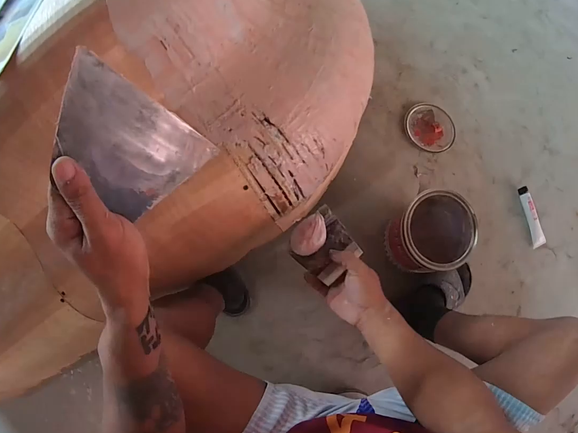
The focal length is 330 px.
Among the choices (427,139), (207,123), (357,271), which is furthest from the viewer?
(427,139)

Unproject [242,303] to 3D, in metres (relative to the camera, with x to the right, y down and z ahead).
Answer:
(-0.107, 0.200, 0.732)

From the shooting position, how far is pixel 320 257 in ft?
1.662

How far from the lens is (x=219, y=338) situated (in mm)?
747

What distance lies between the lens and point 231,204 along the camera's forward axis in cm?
45.7

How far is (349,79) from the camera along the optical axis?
0.475 meters

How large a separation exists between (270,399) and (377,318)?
0.623ft

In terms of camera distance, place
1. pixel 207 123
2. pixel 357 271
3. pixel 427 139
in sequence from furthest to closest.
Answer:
1. pixel 427 139
2. pixel 357 271
3. pixel 207 123

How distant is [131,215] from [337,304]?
1.149 feet

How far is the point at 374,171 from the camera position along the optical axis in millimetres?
816

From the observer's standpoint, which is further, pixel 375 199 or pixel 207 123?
pixel 375 199

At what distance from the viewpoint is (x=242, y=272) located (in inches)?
30.30

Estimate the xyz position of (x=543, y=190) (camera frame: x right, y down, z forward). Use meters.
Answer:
(0.750, -0.072, 0.746)

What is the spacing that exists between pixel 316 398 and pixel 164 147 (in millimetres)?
432

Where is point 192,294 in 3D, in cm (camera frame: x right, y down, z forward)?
(-18.6, 15.1, 60.1)

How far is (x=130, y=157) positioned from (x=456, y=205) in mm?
644

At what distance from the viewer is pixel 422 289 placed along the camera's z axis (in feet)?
2.379

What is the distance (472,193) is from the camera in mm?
773

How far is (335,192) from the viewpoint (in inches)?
32.06

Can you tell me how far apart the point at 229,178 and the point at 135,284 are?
24.1 cm

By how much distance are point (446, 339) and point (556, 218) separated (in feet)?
1.846
